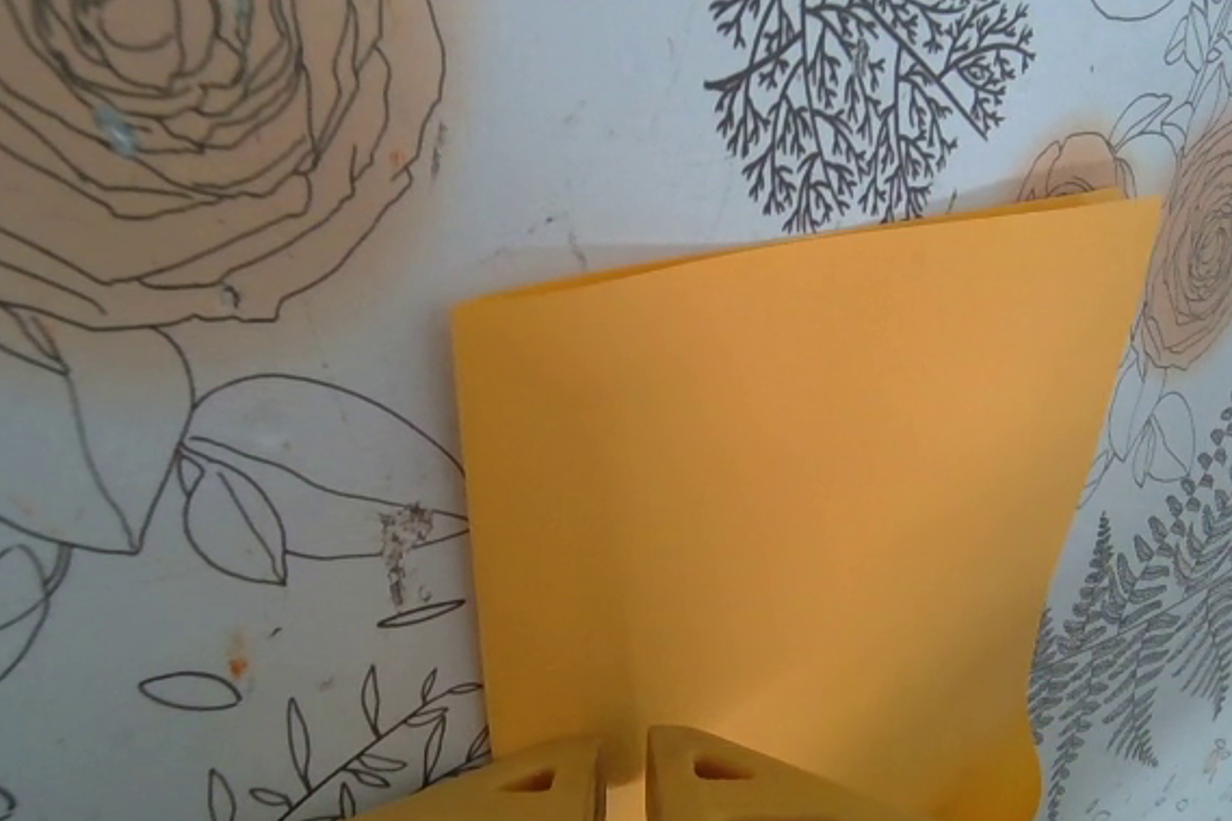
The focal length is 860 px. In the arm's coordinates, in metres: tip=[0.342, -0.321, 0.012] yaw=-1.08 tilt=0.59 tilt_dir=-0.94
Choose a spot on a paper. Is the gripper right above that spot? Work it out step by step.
Paper: at (791, 479)
Going straight down, the gripper lands at: (614, 763)
Error right in the picture ≈ 0.024 m
Error up in the picture ≈ 0.029 m
Picture right, in the arm's axes = (cos(yaw), sin(yaw)) = (cos(-1.08), sin(-1.08)) = (0.471, -0.882)
Picture up, in the arm's axes = (-sin(yaw), cos(yaw)) = (0.882, 0.471)
Move = error right * picture right + error up * picture up = 0.024 * (0.471, -0.882) + 0.029 * (0.882, 0.471) = (0.037, -0.008) m
New position = tip + move = (0.342, -0.321) + (0.037, -0.008) = (0.379, -0.329) m
Length of the move = sqrt(0.037^2 + (-0.008)^2) = 0.038 m
Lined up (within 0.02 m)? 0.038 >= 0.02, so no
